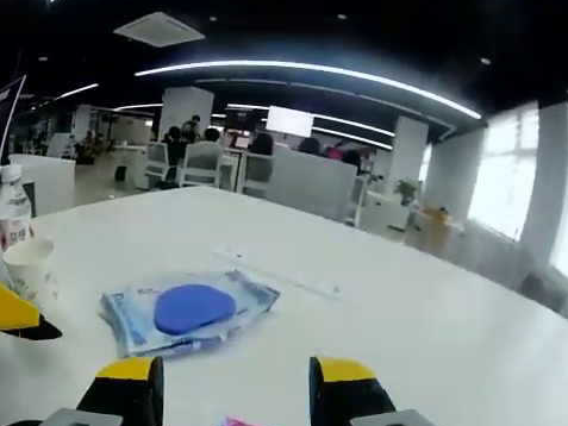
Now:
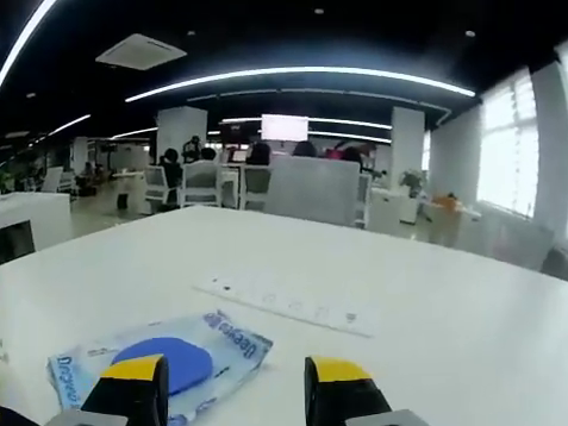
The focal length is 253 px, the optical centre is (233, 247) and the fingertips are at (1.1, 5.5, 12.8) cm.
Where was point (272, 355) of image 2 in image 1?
[278, 304]
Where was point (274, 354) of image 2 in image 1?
[280, 304]
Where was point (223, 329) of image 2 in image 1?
[241, 282]
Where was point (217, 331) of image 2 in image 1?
[237, 283]
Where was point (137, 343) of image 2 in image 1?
[176, 287]
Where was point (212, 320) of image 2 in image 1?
[232, 276]
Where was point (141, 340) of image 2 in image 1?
[179, 285]
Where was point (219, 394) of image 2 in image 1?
[243, 324]
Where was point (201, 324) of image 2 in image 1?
[225, 278]
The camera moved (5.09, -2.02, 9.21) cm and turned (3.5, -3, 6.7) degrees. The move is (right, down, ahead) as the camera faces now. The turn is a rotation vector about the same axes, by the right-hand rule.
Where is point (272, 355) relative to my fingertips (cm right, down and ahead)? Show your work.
Same point in image 1: (278, 304)
Lens distortion: too large to triangulate
Depth ≈ 25.9 cm
Right of the camera ≈ 4.3 cm
Down from the camera ≈ 11.9 cm
Offset = (right, down, depth) − fingertips = (4.3, 11.9, 25.9) − (1.1, 5.5, 12.8) = (3.2, 6.4, 13.1) cm
Between the fingers? no
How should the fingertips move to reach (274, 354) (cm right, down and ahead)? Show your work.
Same point in image 1: (280, 304)
Lens distortion: too large to triangulate
Depth ≈ 26.1 cm
Right of the camera ≈ 4.5 cm
Down from the camera ≈ 11.9 cm
Offset = (right, down, depth) − fingertips = (4.5, 11.9, 26.1) − (1.1, 5.5, 12.8) = (3.4, 6.4, 13.3) cm
Between the fingers? no
